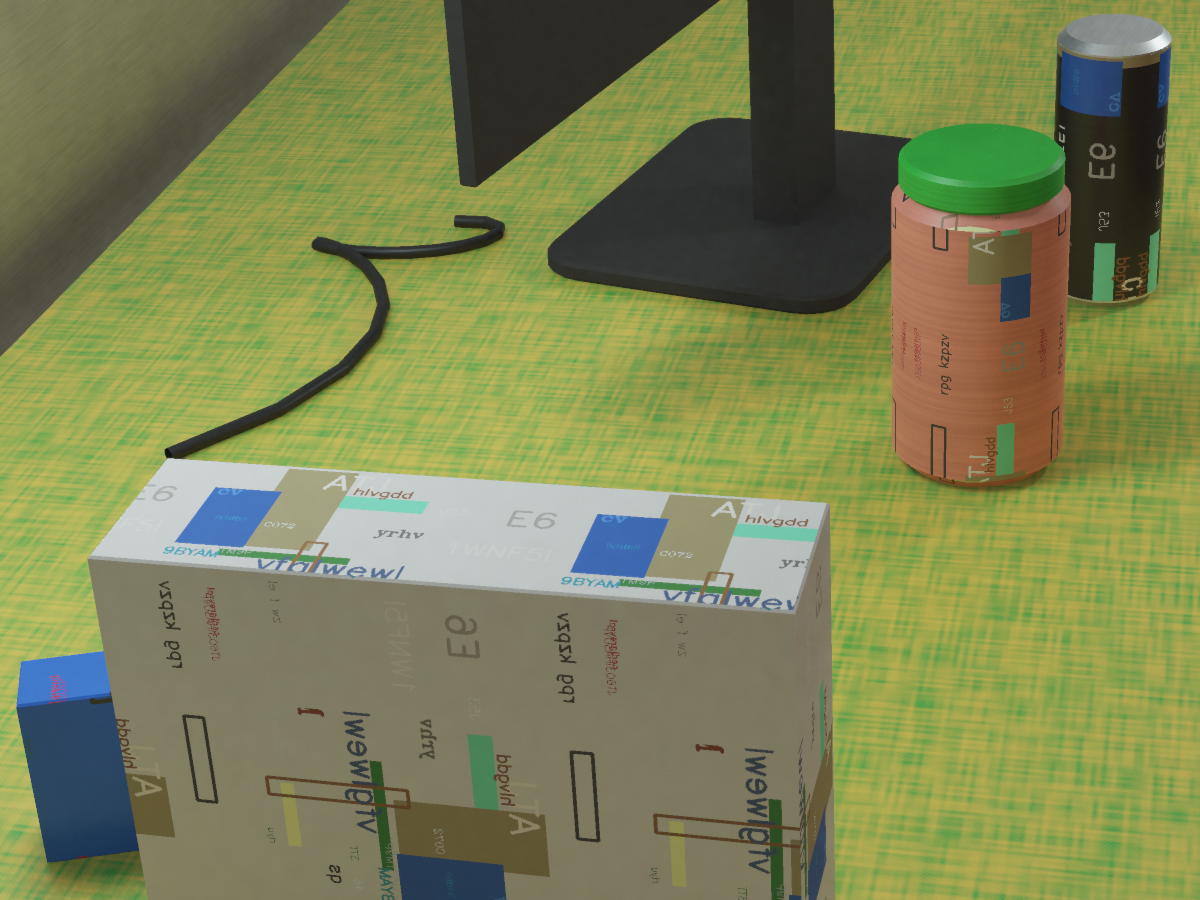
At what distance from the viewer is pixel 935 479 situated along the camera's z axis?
1077mm

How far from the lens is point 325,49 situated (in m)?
1.627

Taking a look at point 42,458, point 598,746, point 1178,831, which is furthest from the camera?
point 42,458

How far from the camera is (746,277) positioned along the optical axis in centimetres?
125.1

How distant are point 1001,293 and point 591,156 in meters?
0.459

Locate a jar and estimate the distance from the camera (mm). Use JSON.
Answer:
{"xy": [979, 303], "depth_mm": 1023}

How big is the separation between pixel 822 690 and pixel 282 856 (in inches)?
6.96

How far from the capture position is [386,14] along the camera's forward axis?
1.683 m

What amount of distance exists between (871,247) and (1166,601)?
345 millimetres

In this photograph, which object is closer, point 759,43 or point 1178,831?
point 1178,831

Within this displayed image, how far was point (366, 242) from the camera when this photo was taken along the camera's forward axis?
52.84 inches

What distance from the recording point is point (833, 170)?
1339 millimetres

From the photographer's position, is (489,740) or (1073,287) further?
(1073,287)

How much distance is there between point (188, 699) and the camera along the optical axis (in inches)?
29.82

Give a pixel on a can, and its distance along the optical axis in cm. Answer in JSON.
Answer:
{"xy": [1113, 153], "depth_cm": 117.8}

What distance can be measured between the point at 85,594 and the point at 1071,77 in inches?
20.22

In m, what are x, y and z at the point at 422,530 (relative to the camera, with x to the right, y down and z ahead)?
(-0.053, 0.024, 0.743)

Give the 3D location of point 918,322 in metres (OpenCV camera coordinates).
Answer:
(0.133, -0.053, 1.042)

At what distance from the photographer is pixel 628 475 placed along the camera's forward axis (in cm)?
109.7
